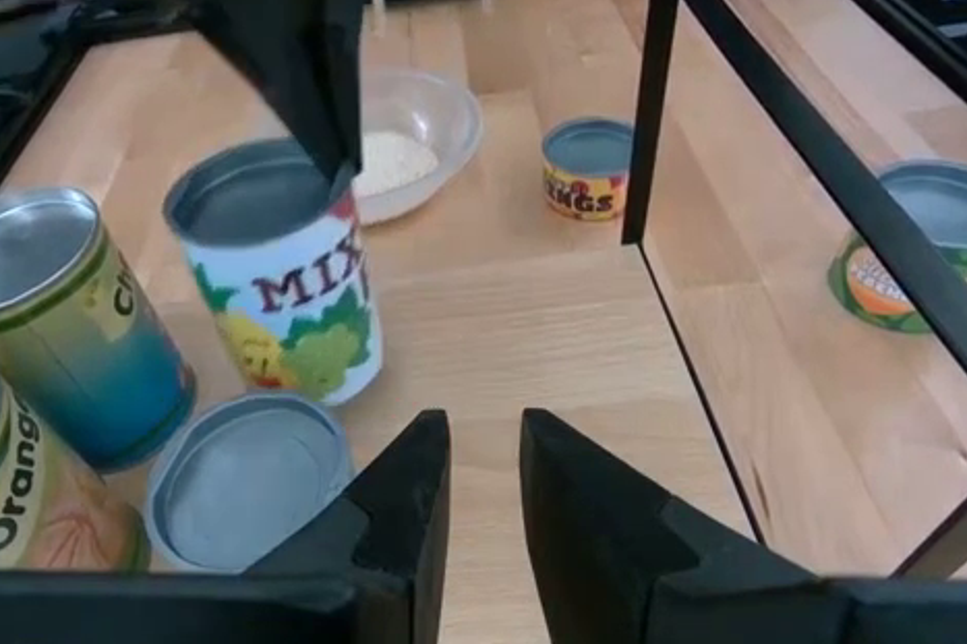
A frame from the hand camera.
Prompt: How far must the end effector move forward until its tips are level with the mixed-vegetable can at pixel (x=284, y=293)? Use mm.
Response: Around 116 mm to go.

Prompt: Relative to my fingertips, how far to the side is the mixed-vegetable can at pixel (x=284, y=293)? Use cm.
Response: For the mixed-vegetable can at pixel (x=284, y=293): 5.5 cm to the left.

